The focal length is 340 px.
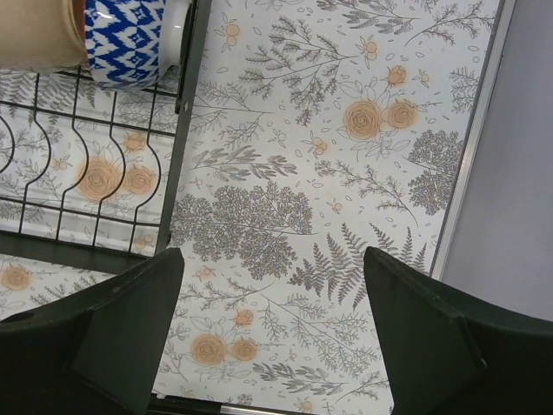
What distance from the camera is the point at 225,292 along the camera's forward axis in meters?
0.376

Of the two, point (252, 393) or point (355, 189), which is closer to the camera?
point (355, 189)

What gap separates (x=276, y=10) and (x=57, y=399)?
0.356m

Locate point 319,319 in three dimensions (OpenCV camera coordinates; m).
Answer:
(0.049, 0.127, 0.385)

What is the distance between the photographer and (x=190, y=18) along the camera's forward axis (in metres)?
0.267

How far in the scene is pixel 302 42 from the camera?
33.9 centimetres

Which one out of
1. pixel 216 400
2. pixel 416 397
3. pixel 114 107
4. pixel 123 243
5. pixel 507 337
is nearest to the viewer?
pixel 507 337

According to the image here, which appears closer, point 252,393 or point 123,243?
point 123,243

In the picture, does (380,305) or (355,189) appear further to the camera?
(355,189)

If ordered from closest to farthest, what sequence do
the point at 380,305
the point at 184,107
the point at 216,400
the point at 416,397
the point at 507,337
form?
1. the point at 507,337
2. the point at 416,397
3. the point at 380,305
4. the point at 184,107
5. the point at 216,400

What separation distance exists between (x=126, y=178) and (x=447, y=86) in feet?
1.133

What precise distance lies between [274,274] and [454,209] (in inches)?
8.26

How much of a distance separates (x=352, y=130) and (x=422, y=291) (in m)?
0.284

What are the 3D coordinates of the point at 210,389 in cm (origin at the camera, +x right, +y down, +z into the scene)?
(-7.6, 21.2, 39.3)

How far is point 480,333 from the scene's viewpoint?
0.064 metres

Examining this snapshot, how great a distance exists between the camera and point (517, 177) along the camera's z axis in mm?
323

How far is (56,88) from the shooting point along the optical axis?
0.335 m

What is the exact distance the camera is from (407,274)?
0.107 m

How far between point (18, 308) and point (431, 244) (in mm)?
460

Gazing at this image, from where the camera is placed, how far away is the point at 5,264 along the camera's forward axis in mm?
360

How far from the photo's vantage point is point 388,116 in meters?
0.354

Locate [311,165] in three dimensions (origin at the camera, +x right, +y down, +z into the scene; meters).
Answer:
(0.037, -0.044, 0.358)

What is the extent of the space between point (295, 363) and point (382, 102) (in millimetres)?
304
